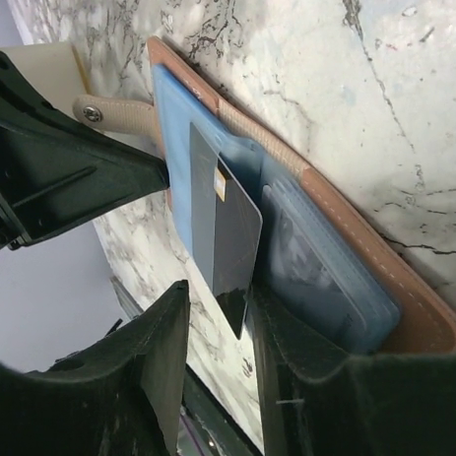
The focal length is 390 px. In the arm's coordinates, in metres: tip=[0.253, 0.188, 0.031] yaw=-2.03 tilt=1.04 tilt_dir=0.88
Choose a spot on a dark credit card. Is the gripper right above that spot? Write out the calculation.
Dark credit card: pixel (228, 236)
Where the gripper would land: (239, 281)
Offset right in the picture ~ -0.009 m
Offset up in the picture ~ 0.016 m
Picture right, in the arm's axes = (cos(yaw), sin(yaw)) = (cos(-2.03), sin(-2.03)) = (-0.443, -0.896)
Picture up, in the arm's axes = (-sin(yaw), cos(yaw)) = (0.896, -0.443)
Move = offset right * picture right + offset up * picture up = -0.009 * (-0.443, -0.896) + 0.016 * (0.896, -0.443) = (0.018, 0.001) m
Target = tip + move = (0.253, 0.188) + (0.018, 0.001) = (0.271, 0.189) m
Length of the move = sqrt(0.018**2 + 0.001**2) = 0.018 m
Lined up (within 0.02 m)? 0.018 < 0.02, so yes
